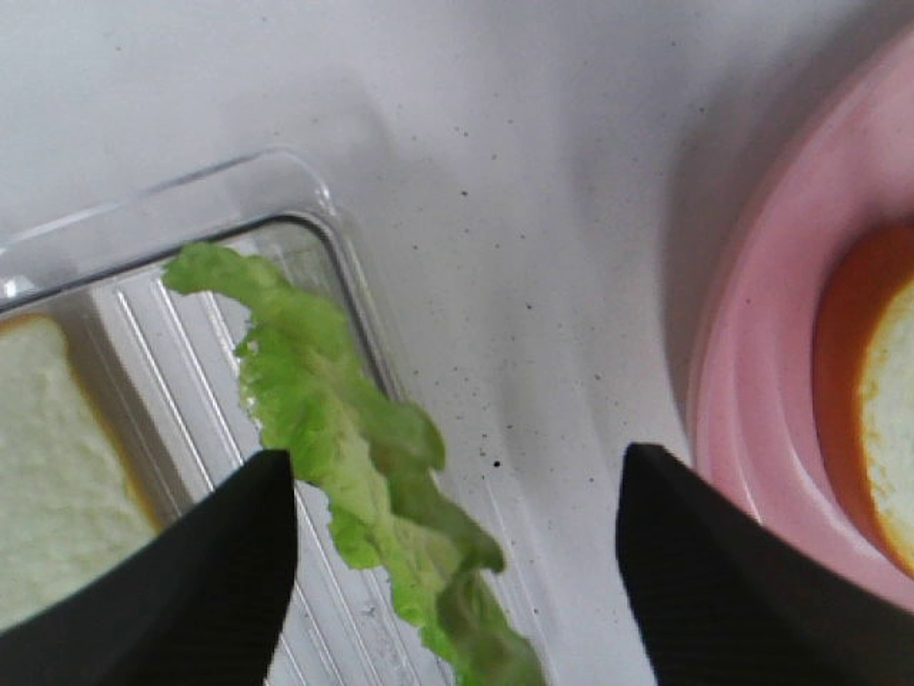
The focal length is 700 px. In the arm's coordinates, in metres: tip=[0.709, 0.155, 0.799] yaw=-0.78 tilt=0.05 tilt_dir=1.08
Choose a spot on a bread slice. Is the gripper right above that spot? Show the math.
Bread slice: pixel (864, 325)
Spot straight below the gripper: (454, 354)
Error right in the picture ≈ 0.091 m
Error up in the picture ≈ 0.018 m
Picture right, in the arm's axes = (cos(yaw), sin(yaw)) = (cos(-0.78), sin(-0.78)) = (0.711, -0.703)
Picture up, in the arm's axes = (-sin(yaw), cos(yaw)) = (0.703, 0.711)
Move = error right * picture right + error up * picture up = 0.091 * (0.711, -0.703) + 0.018 * (0.703, 0.711) = (0.077, -0.051) m
Goal = tip + move = (0.709, 0.155) + (0.077, -0.051) = (0.786, 0.104) m
Length of the move = sqrt(0.077^2 + (-0.051)^2) = 0.092 m
Lined up (within 0.02 m)? 0.092 >= 0.02, so no
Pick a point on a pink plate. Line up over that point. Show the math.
Pink plate: pixel (846, 179)
Spot straight below the gripper: (454, 354)
Error right in the picture ≈ 0.089 m
Error up in the picture ≈ 0.048 m
Picture right, in the arm's axes = (cos(yaw), sin(yaw)) = (cos(-0.78), sin(-0.78)) = (0.711, -0.703)
Picture up, in the arm's axes = (-sin(yaw), cos(yaw)) = (0.703, 0.711)
Move = error right * picture right + error up * picture up = 0.089 * (0.711, -0.703) + 0.048 * (0.703, 0.711) = (0.097, -0.028) m
Goal = tip + move = (0.709, 0.155) + (0.097, -0.028) = (0.806, 0.127) m
Length of the move = sqrt(0.097^2 + (-0.028)^2) = 0.101 m
Lined up before the move (within 0.02 m)? 0.101 >= 0.02, so no
